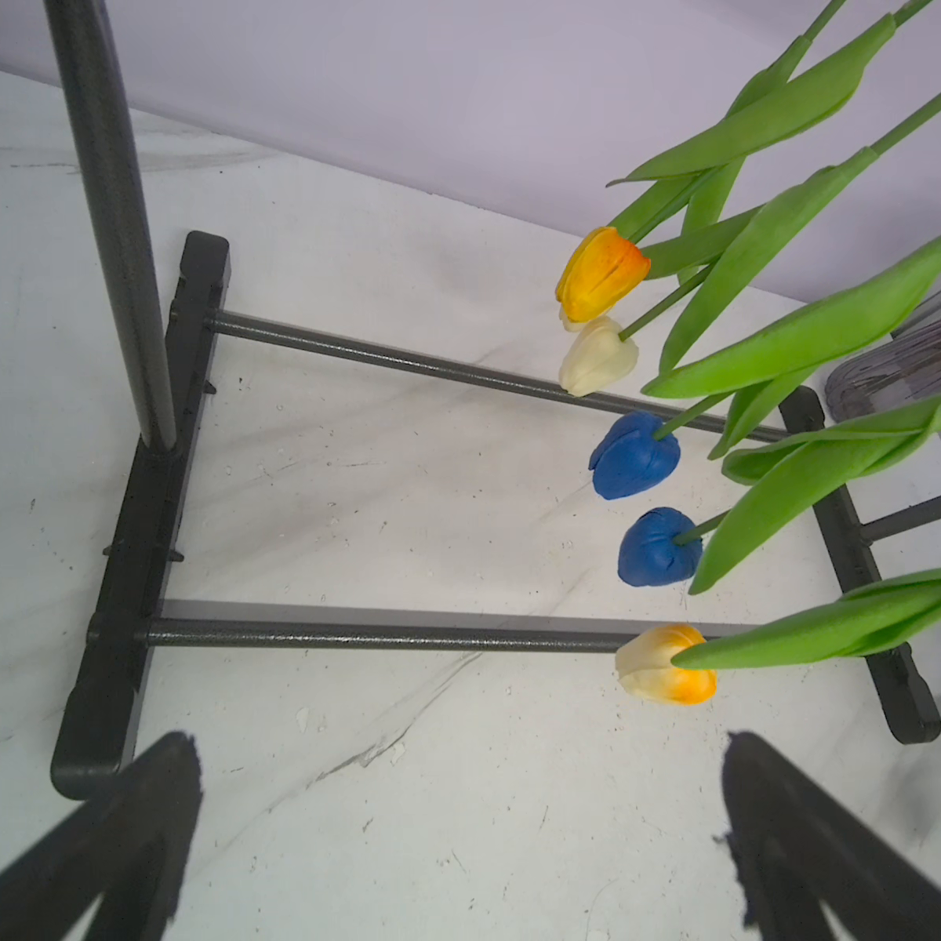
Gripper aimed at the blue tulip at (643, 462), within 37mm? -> no
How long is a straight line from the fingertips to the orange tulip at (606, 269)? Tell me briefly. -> Distance from the fingertips to the orange tulip at (606, 269): 203mm.
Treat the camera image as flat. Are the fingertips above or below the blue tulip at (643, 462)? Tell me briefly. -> The fingertips appear below the blue tulip at (643, 462) in the camera image.
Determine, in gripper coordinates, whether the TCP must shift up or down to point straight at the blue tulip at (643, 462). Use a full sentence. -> In the gripper's own frame, pointing straight at the blue tulip at (643, 462) requires the gripper to move down.
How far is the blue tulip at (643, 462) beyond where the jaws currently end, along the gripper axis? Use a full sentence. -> The fingertips would draw level with the blue tulip at (643, 462) after a forward move of 166mm.
